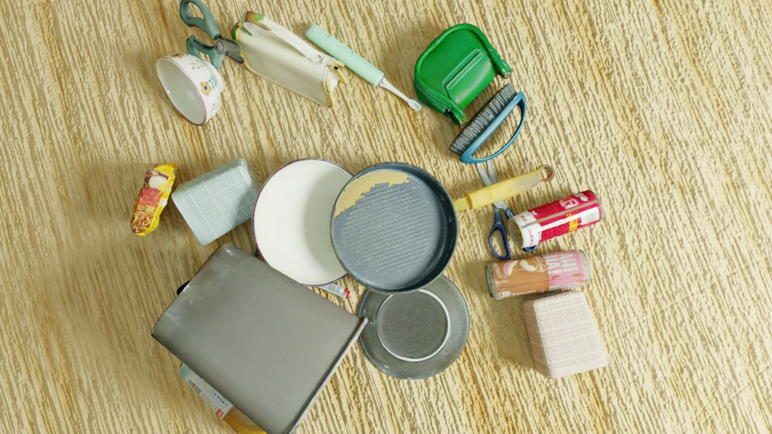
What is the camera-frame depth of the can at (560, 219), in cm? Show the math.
Edge pixels: (510, 236), (598, 201)
Physical span parallel to the image plane ~ 14.4 cm
Span in pixels = sqrt((598 - 510)**2 + (236 - 201)**2) = 95 px
Focal length ~ 550 px
Distance = focal length * physical span / span in pixels = 550 * 14.4 / 95 = 83.4 cm
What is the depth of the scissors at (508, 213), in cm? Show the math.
Edge pixels: (477, 163), (525, 251)
Physical span parallel to the image plane ~ 15.8 cm
Span in pixels = sqrt((525 - 477)**2 + (251 - 163)**2) = 100 px
Distance = focal length * physical span / span in pixels = 550 * 15.8 / 100 = 86.9 cm
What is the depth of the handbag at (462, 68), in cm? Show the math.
Edge pixels: (485, 35), (422, 103)
Physical span parallel to the image plane ~ 14.2 cm
Span in pixels = sqrt((485 - 422)**2 + (103 - 35)**2) = 93 px
Distance = focal length * physical span / span in pixels = 550 * 14.2 / 93 = 84.0 cm
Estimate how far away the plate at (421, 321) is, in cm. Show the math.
Edge pixels: (358, 314), (469, 314)
Physical span parallel to the image plane ~ 17.3 cm
Span in pixels = 469 - 358 = 111 px
Distance = focal length * physical span / span in pixels = 550 * 17.3 / 111 = 85.7 cm
